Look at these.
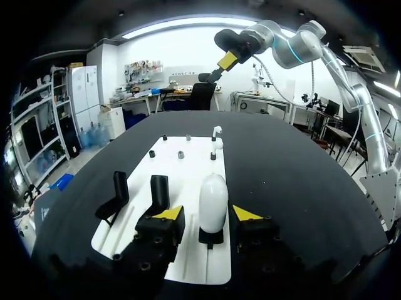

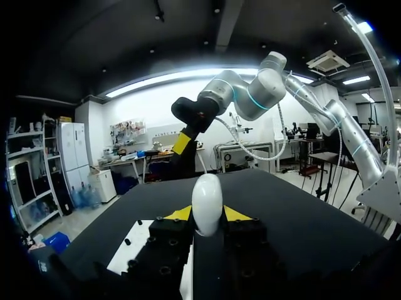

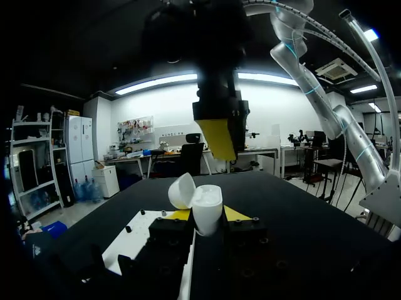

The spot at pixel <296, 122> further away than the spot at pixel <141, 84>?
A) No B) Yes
B

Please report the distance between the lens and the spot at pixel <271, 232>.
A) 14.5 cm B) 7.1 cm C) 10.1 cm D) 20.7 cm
D

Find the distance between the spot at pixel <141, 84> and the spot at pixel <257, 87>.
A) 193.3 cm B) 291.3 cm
B

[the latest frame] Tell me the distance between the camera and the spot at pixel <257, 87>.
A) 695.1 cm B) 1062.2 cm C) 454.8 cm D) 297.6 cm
D

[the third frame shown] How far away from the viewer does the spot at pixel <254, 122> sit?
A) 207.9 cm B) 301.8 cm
B

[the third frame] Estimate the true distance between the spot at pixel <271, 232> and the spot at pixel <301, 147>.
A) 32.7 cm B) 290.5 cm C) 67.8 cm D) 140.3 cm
B

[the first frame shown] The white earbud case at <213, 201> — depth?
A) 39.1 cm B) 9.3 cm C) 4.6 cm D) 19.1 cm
B

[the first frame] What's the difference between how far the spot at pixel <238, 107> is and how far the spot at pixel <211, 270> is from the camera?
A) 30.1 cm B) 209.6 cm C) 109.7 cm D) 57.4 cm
B

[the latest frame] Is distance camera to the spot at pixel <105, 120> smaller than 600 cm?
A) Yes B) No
A

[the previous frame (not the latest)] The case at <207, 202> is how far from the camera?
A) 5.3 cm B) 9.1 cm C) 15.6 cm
B

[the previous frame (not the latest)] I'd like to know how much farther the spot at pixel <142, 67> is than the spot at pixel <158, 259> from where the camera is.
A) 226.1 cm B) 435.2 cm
A

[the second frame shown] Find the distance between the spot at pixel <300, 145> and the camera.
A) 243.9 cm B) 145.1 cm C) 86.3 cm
A

